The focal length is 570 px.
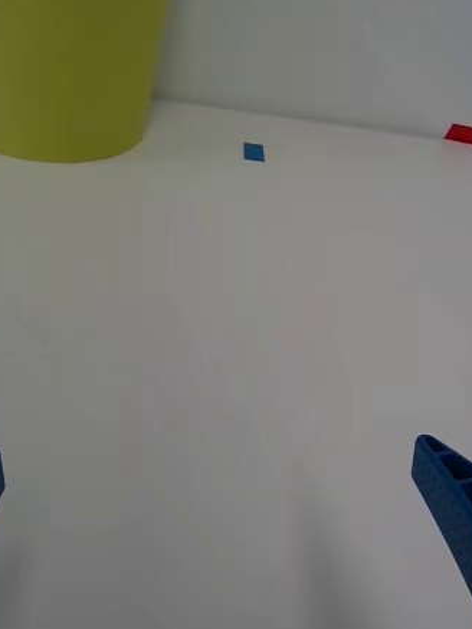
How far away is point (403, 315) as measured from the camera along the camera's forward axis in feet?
1.178

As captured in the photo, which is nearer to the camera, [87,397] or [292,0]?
[87,397]

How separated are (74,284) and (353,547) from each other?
202 millimetres

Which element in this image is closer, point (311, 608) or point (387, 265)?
point (311, 608)

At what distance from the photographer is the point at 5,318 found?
291 mm

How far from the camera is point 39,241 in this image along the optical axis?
35.0 centimetres

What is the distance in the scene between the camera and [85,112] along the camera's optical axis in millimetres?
416

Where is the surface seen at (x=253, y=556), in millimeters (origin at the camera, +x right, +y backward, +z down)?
(7, -218, 92)

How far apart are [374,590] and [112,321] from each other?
17.8 centimetres

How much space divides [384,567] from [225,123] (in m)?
0.452

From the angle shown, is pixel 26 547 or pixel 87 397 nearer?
pixel 26 547

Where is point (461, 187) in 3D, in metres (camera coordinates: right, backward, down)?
(0.211, -0.537, -0.119)

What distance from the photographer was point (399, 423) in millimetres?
286

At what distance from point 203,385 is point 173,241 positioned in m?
0.130

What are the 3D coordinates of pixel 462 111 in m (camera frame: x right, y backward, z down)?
(0.246, -0.618, -0.221)

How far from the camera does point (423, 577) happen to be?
0.736 feet

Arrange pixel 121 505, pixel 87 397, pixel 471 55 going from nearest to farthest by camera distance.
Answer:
pixel 121 505
pixel 87 397
pixel 471 55

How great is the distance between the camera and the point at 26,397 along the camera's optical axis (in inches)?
10.03

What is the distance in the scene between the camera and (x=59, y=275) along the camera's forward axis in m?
0.328

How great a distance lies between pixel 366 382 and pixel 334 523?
0.090 m

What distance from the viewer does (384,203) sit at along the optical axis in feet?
1.582

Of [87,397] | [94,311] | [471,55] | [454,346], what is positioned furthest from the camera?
[471,55]
